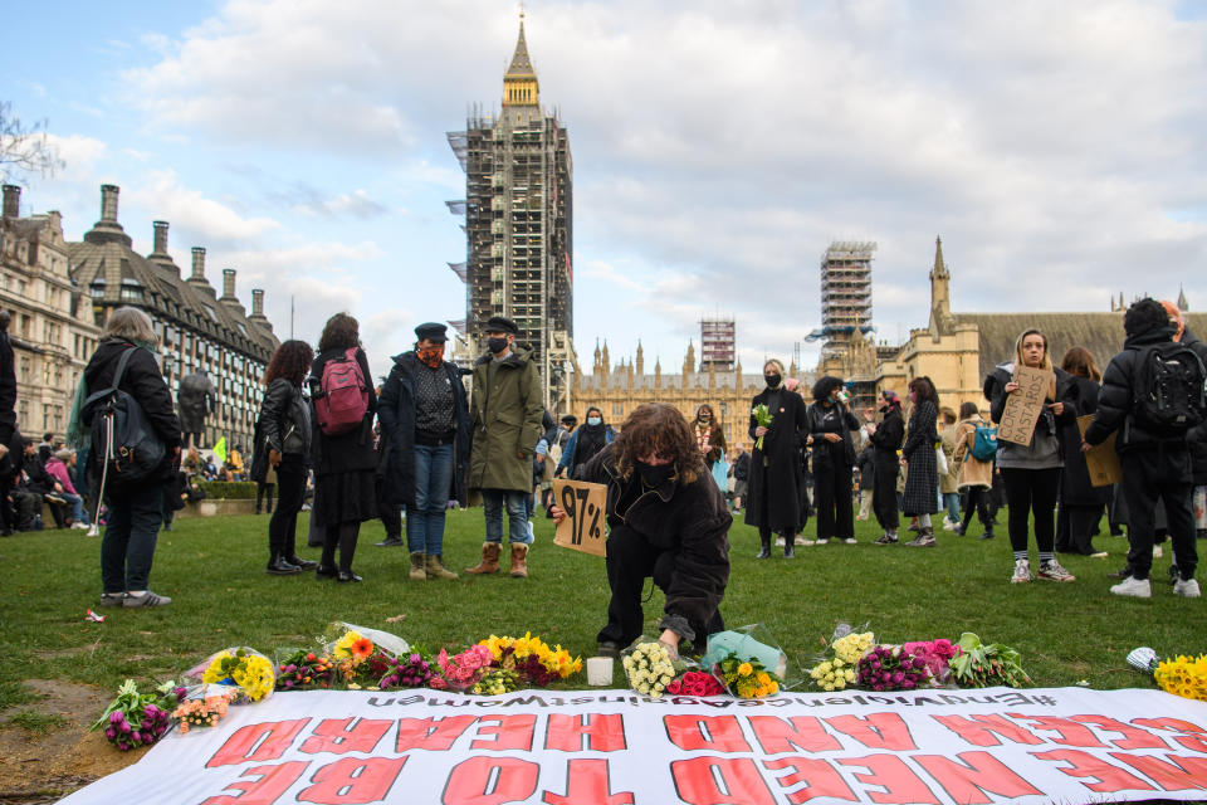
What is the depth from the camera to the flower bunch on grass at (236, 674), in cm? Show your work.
Edge pixels: (209, 660), (275, 686)
Real span parallel to the image plane ≈ 27.4 cm
Span in the image = sqrt((275 - 209)^2 + (686 - 660)^2) = 71 px
Focal length ≈ 930 px
Depth = focal length * real span / span in the image = 930 * 27.4 / 71 = 358.9 cm
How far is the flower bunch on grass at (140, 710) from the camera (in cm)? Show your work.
Edge pixels: (169, 681), (124, 750)
Real span parallel to the image plane ≈ 28.8 cm
Span in the image = sqrt((169 - 124)^2 + (750 - 681)^2) = 82 px
Depth = focal length * real span / span in the image = 930 * 28.8 / 82 = 326.6 cm
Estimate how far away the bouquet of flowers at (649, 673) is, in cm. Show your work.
Edge pixels: (652, 641), (652, 698)
Real span parallel to the image plane ≈ 22.8 cm
Span in the image = 698 - 641 = 57 px
Depth = focal length * real span / span in the image = 930 * 22.8 / 57 = 372.0 cm
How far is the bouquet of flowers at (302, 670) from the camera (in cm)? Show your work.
Edge pixels: (279, 670), (335, 670)
Real span parallel to the image plane ≈ 23.3 cm
Span in the image = 335 - 279 = 56 px
Depth = focal length * real span / span in the image = 930 * 23.3 / 56 = 386.9 cm
